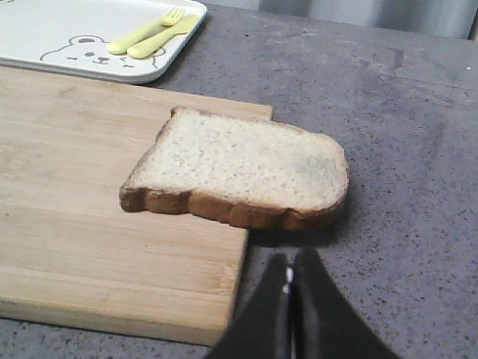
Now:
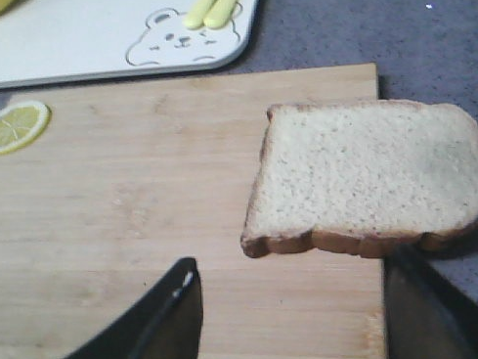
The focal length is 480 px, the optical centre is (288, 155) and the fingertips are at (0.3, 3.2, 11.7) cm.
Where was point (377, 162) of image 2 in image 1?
[260, 158]
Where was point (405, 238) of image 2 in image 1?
[271, 209]
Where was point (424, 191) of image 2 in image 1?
[293, 183]
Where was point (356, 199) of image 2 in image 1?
[236, 178]
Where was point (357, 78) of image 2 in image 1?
[255, 112]
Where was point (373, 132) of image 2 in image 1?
[261, 140]
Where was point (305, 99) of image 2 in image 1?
[208, 110]
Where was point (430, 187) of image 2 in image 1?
[299, 181]
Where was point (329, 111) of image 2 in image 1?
[228, 119]
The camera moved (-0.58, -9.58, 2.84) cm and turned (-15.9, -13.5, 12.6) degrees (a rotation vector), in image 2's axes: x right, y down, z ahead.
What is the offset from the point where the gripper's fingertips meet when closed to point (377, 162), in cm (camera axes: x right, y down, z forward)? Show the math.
Same point in image 1: (260, 158)
Lens distortion: small
Without the rotation = (260, 158) rotated by (15.9, 13.5, -12.6) degrees = (361, 15)
Shift in y = 15 − 162 = -147 px
Pixels from centre = 15 − 155 = -140 px
Depth = (focal length × move down − pixels from centre × move ahead) / shift = (480 × (-9.58) − (-140) × 2.84) / (-147) = (-4598.4 − (-397.6)) / (-147) = -4200.8 / (-147) = 28.6 cm
Right of the camera = (x − centre x) × depth / focal length = (377 − 288) × 28.6 / 480 = 5.3 cm
Down from the camera = (y − centre y) × depth / focal length = (162 − 155) × 28.6 / 480 = 0.4 cm
Offset = (right, down, depth) − fingertips = (5.3, 0.4, 28.6) − (0.3, 3.2, 11.7) = (5.0, -2.8, 16.9) cm
Between the fingers? no
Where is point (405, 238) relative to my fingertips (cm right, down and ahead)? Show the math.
Same point in image 1: (271, 209)
Lens distortion: small
Without the rotation = (271, 209) rotated by (15.9, 13.5, -12.6) degrees = (383, 65)
Shift in y = 65 − 238 = -173 px
Pixels from centre = 65 − 155 = -90 px
Depth = (focal length × move down − pixels from centre × move ahead) / shift = (480 × (-9.58) − (-90) × 2.84) / (-173) = (-4598.4 − (-255.6)) / (-173) = -4342.8 / (-173) = 25.1 cm
Right of the camera = (x − centre x) × depth / focal length = (405 − 288) × 25.1 / 480 = 6.1 cm
Down from the camera = (y − centre y) × depth / focal length = (238 − 155) × 25.1 / 480 = 4.3 cm
Offset = (right, down, depth) − fingertips = (6.1, 4.3, 25.1) − (0.3, 3.2, 11.7) = (5.8, 1.1, 13.4) cm
Between the fingers? no
